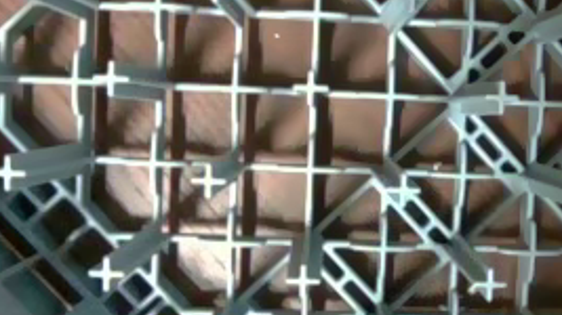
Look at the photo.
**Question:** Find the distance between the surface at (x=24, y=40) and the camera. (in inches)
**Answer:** 12 in

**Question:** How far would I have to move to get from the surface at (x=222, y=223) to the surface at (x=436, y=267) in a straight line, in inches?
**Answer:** 4 in

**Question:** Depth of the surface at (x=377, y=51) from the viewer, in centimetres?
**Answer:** 29 cm

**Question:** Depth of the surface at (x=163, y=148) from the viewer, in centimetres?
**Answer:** 29 cm

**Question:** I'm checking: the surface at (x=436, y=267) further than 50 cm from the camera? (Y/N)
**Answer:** N

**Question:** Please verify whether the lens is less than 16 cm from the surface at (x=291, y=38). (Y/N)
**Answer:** N

